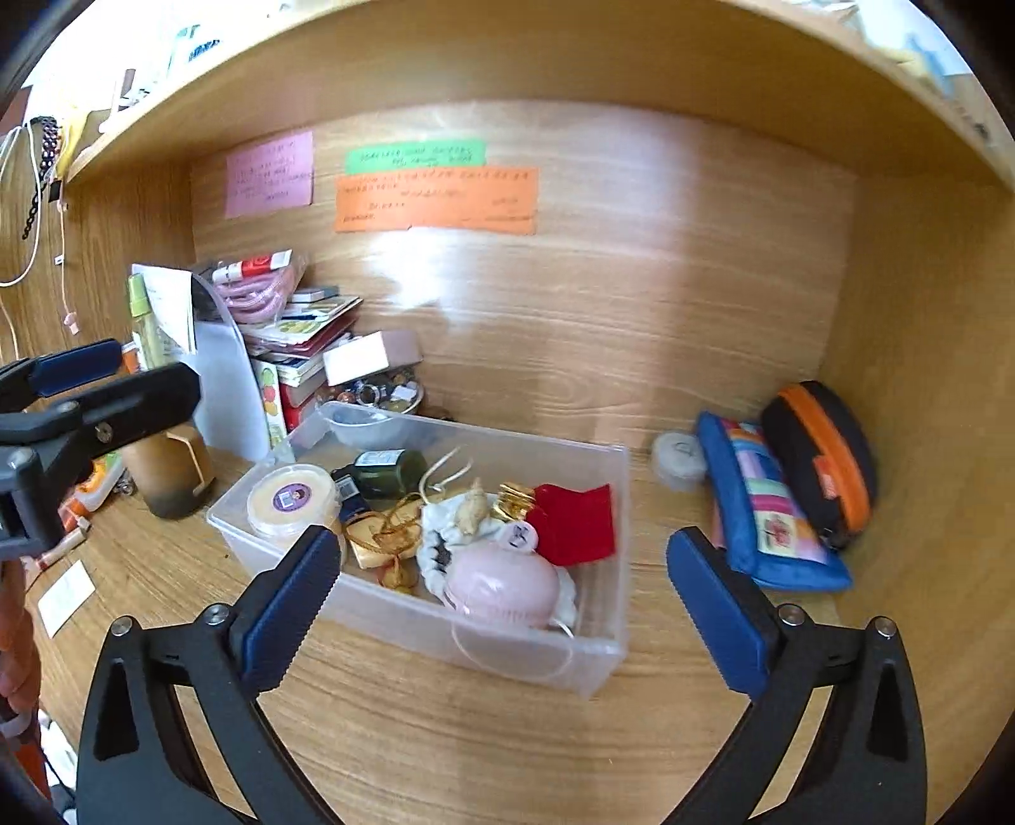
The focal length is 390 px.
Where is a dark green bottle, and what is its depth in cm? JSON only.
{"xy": [387, 473], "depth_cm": 28.7}
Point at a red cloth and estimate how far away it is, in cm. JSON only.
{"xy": [575, 521], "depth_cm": 23.7}
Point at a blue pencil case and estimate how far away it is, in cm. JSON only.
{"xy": [768, 508], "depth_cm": 24.0}
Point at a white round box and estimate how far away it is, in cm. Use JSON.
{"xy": [679, 461], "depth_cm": 35.2}
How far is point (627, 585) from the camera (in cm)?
17.9
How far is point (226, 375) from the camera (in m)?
0.318
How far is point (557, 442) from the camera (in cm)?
28.7
